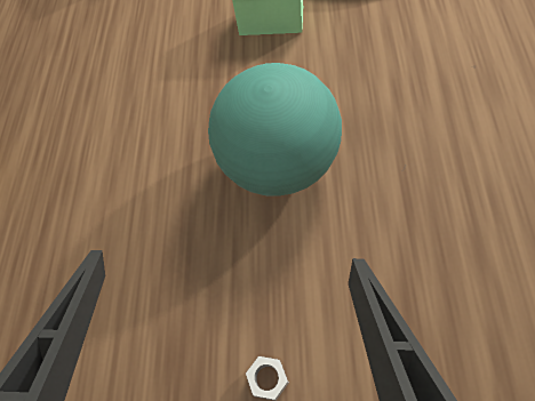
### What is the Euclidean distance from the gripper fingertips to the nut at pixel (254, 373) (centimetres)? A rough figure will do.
About 10 centimetres.

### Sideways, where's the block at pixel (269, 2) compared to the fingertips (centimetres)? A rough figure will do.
Probably 2 centimetres to the right.

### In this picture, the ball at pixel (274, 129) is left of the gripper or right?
My answer: right.

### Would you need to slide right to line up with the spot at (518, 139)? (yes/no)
yes

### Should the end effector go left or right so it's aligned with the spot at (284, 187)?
Right for the spot at (284, 187).

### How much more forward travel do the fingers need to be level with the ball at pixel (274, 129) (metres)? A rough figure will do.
0.09 metres more.

